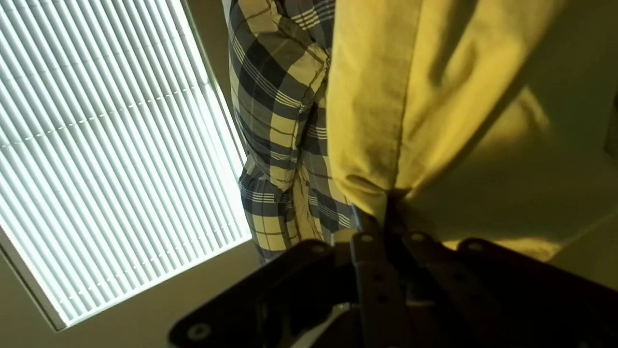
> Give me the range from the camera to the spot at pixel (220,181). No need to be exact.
roughly 2.0 meters
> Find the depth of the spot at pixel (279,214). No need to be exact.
roughly 1.5 meters
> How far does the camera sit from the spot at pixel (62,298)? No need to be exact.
roughly 1.7 meters
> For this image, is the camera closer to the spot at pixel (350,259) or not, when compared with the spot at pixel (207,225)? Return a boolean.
true
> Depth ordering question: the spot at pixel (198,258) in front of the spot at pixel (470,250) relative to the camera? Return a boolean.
false
